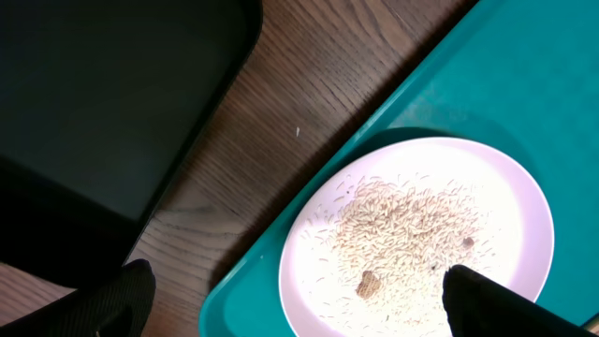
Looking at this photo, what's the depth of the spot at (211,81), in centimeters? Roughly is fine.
18
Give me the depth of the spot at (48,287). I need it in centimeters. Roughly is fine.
21
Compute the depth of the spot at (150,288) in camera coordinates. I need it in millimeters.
95
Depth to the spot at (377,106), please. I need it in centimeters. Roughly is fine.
19
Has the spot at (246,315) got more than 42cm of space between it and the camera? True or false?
false
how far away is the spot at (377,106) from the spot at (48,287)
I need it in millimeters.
256
